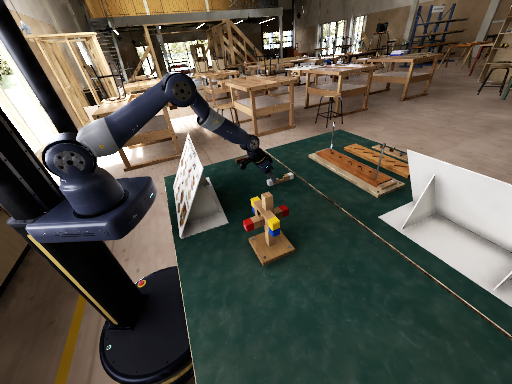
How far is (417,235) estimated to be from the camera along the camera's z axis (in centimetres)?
71.0

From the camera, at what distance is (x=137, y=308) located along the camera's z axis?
110.3cm

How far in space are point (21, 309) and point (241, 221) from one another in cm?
184.7

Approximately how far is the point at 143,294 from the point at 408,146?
3.542 m

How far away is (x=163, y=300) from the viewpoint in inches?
45.84

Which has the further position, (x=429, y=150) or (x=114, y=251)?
(x=429, y=150)

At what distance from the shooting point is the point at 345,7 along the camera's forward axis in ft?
50.490

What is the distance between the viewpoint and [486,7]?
9342mm

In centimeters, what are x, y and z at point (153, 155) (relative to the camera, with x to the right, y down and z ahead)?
(-176.3, -62.8, 362.5)

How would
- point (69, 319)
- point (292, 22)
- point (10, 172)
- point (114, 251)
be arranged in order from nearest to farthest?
point (10, 172), point (69, 319), point (114, 251), point (292, 22)

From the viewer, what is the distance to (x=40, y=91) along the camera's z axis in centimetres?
63.6

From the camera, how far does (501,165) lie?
2.379 meters

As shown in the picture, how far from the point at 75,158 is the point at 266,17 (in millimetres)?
21281

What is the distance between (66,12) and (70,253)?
12510 millimetres

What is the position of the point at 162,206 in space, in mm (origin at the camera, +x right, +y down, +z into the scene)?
(-1042, 162, 2349)

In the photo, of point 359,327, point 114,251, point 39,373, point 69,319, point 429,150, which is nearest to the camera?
point 359,327

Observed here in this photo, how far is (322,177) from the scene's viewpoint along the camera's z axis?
42.20 inches

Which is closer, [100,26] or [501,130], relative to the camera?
[501,130]

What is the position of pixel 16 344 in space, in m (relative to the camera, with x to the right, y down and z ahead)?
(-1.467, 0.934, 1.291)

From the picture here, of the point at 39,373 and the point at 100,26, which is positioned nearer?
the point at 39,373

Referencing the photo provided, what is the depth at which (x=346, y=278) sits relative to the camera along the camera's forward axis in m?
0.611

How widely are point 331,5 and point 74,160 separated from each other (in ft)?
73.270

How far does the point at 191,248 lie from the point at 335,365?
0.536 m
